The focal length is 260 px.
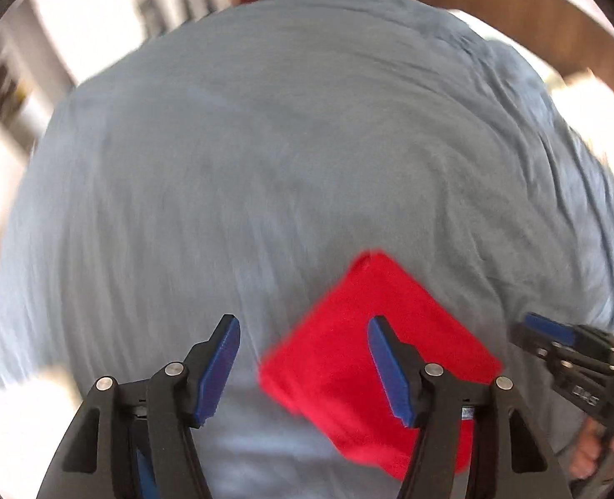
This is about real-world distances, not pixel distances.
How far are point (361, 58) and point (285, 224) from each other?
408 mm

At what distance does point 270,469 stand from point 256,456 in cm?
1.8

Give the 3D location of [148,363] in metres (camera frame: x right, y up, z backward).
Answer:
(-0.157, -0.112, -0.202)

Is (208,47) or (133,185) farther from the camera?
(208,47)

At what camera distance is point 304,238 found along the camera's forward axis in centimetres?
24.8

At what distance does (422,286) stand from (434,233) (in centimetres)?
6.1

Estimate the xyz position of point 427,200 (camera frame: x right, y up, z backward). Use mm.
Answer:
(134, 55, -261)

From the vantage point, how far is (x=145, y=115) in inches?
14.86

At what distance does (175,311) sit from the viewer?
0.734 feet

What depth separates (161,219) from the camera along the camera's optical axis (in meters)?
0.27

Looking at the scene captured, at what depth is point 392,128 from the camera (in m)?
0.31

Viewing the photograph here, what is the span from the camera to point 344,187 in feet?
0.89

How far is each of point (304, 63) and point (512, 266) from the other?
471 mm

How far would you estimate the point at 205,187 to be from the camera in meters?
0.28

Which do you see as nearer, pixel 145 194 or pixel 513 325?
pixel 513 325

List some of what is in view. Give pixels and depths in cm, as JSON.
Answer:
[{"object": "grey-blue bedspread", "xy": [265, 159], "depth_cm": 29.3}, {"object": "red pants", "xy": [361, 347], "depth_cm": 19.2}]

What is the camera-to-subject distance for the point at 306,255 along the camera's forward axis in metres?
0.24

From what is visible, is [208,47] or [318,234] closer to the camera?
[318,234]
